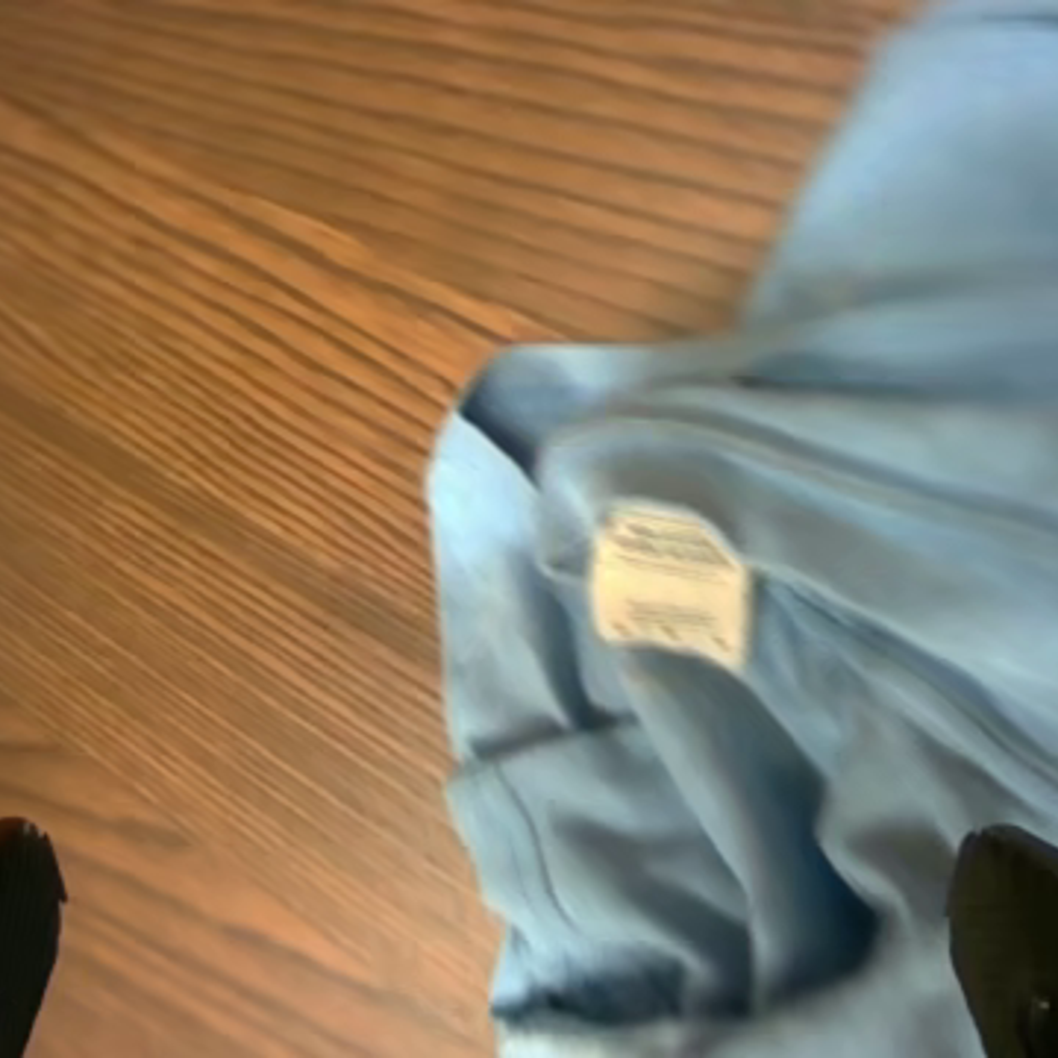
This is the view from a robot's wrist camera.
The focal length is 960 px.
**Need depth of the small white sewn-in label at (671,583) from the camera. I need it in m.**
0.164 m.

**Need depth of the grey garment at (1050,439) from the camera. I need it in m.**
0.140 m.

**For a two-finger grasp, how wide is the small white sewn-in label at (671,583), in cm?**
2.7 cm.

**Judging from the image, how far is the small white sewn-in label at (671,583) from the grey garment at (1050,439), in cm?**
6.2 cm.

